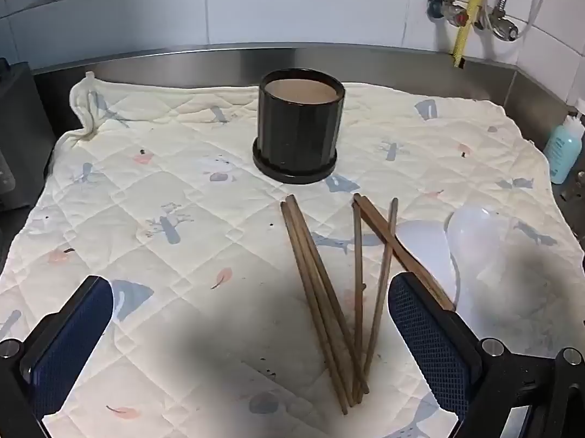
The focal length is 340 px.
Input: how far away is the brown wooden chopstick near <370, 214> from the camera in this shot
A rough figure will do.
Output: Approx. 0.37 m
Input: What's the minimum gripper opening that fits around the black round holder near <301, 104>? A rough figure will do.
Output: Approx. 0.10 m
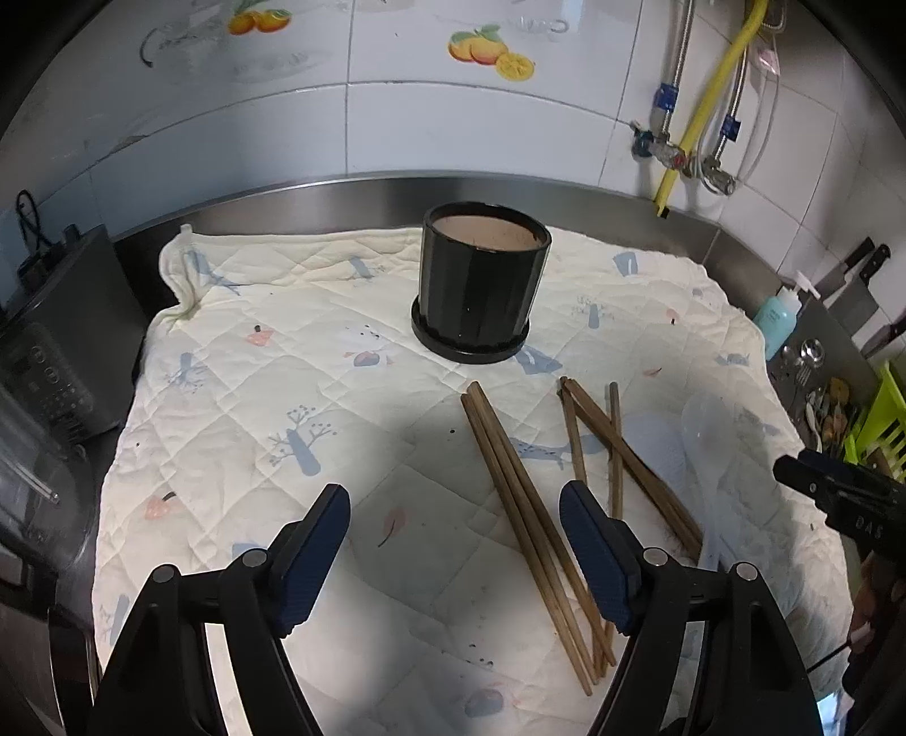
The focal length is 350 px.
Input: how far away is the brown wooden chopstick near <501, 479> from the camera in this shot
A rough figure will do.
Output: Approx. 0.23 m
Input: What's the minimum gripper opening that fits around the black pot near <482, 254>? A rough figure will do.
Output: Approx. 0.09 m
